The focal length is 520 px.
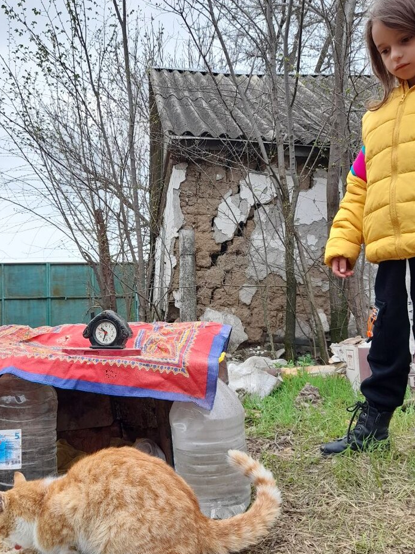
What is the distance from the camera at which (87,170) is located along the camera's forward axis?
538 centimetres

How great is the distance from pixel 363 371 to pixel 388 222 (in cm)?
205

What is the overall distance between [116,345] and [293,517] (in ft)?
3.78

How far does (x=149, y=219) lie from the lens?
604 centimetres

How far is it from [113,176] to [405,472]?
4.06 metres

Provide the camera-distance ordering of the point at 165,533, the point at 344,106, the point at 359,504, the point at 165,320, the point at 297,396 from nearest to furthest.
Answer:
the point at 165,533, the point at 359,504, the point at 297,396, the point at 344,106, the point at 165,320

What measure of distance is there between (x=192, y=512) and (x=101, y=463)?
39 centimetres

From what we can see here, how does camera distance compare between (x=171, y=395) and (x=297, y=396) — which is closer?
(x=171, y=395)

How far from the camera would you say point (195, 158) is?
22.4 feet

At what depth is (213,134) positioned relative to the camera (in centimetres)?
662

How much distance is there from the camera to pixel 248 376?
15.8 feet

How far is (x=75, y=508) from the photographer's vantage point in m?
1.84

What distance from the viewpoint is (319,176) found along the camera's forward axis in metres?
7.15

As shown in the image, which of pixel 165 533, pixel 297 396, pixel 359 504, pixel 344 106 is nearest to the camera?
pixel 165 533

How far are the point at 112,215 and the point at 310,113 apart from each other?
11.0 ft

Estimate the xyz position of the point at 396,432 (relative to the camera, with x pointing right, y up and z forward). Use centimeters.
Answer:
(111, -91, 308)

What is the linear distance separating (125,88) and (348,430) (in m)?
4.36

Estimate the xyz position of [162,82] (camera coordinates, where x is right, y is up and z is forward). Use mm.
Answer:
(-646, 2788, 7675)

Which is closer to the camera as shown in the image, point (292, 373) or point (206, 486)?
point (206, 486)

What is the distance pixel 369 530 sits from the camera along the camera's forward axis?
6.77 ft

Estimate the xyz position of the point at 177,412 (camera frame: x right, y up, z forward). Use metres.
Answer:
(-0.15, -0.66, 2.53)

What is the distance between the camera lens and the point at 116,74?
18.4 ft

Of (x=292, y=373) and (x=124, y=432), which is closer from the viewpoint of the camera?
(x=124, y=432)
